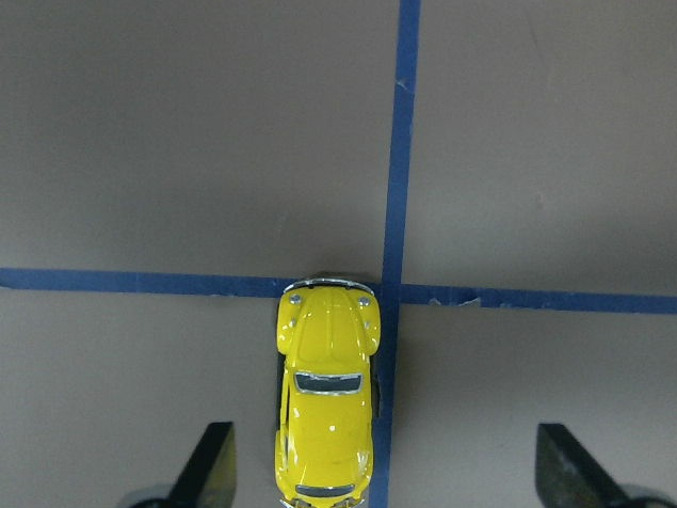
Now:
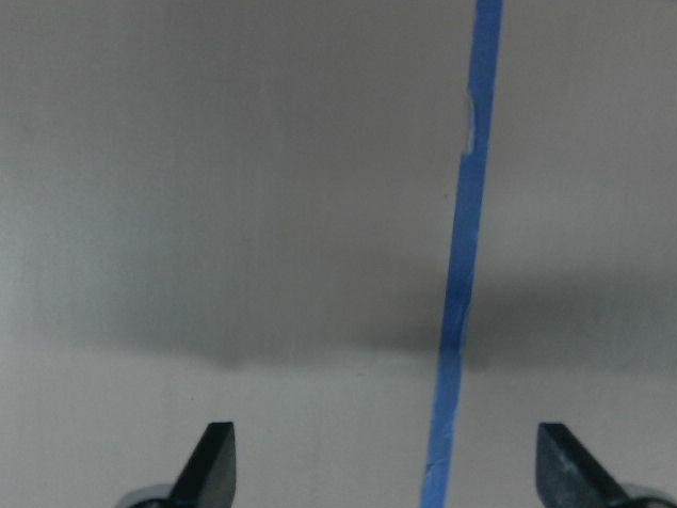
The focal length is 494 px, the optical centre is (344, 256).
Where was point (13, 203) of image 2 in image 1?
[27, 470]
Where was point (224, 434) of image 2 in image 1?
on the gripper
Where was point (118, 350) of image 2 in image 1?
out of view
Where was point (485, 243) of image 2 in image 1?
[395, 476]
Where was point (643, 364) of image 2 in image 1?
out of view
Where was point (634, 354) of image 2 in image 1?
out of view
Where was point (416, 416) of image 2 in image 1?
out of view
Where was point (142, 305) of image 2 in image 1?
out of view
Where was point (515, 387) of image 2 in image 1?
out of view
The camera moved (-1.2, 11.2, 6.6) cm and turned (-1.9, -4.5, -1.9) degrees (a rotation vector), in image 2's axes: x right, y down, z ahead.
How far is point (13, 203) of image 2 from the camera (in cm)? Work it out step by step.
Match in image 1: (27, 470)
Lens distortion: small
Corrected for the turn = (27, 470) rotated by (1.9, 4.5, 1.9) degrees = (77, 432)
Parallax in y = 432 - 203 = 229 px
Pixels from centre = 432 - 256 = 176 px
Depth = (focal length * move down - pixels from centre * move ahead) / parallax = (494 * 11.2 - 176 * 6.6) / 229 = (5532.8 - 1161.6) / 229 = 4371.2 / 229 = 19.1 cm
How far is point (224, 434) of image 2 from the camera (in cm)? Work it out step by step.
Match in image 1: it moves with the camera, so can't triangulate
Depth ~ 13.6 cm
